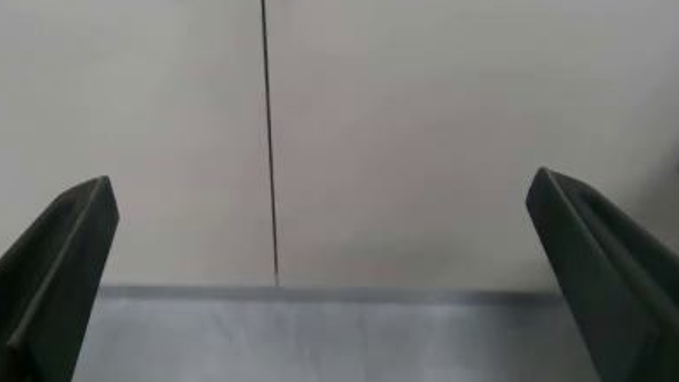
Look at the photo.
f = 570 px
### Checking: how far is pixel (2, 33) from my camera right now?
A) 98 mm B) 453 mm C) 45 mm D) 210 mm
B

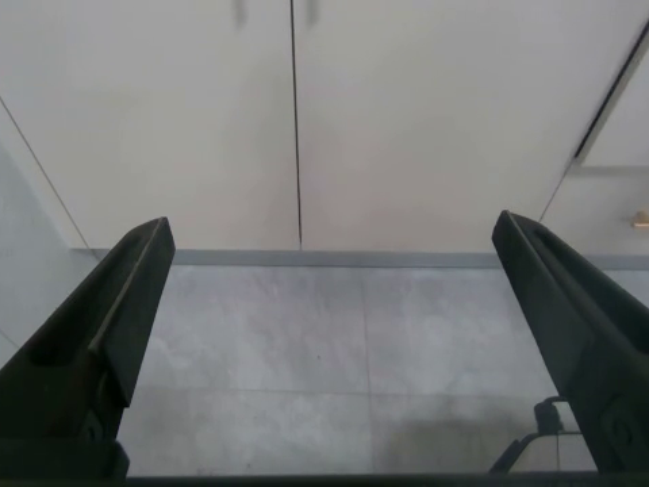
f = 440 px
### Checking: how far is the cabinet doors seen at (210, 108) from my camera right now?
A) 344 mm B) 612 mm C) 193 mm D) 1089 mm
B

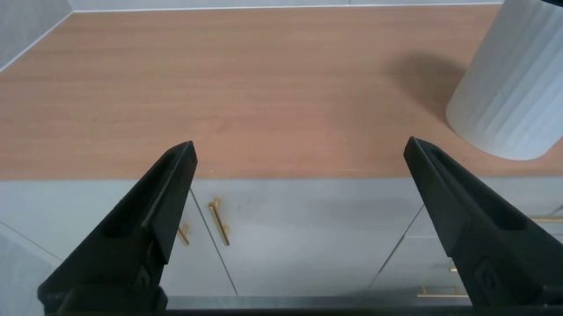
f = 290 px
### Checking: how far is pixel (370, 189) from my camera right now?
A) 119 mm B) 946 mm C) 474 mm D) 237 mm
C

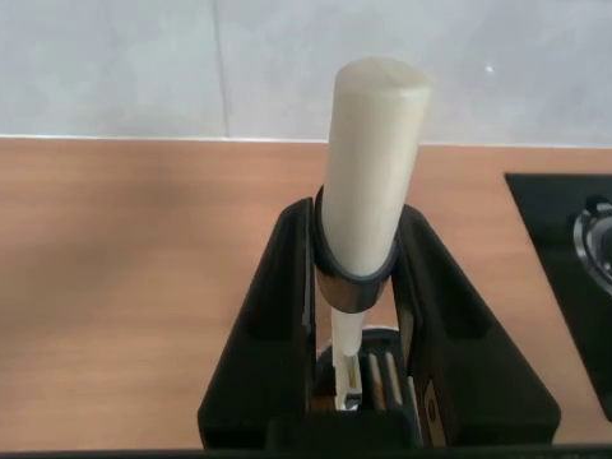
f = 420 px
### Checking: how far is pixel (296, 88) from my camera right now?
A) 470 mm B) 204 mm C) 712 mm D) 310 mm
C

